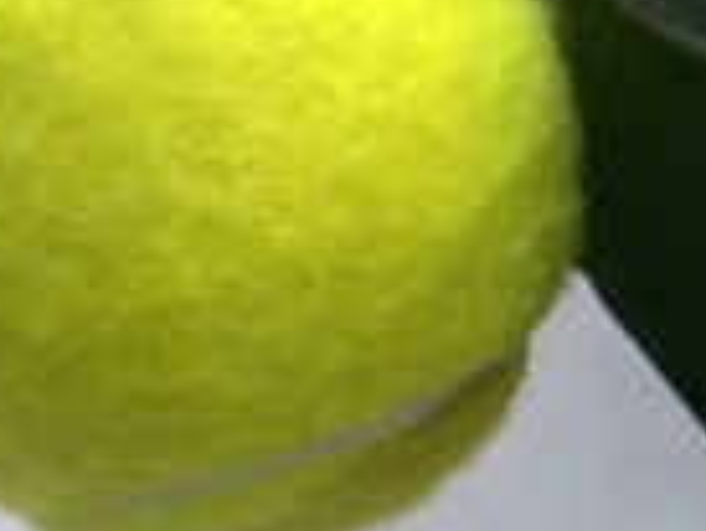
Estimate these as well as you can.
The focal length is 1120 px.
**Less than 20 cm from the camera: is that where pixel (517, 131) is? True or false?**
true

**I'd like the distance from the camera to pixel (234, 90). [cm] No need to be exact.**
Around 9 cm.

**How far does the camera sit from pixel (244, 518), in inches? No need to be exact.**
Depth: 4 in.

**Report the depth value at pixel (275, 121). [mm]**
Maybe 86 mm.

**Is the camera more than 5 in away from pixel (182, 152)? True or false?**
false

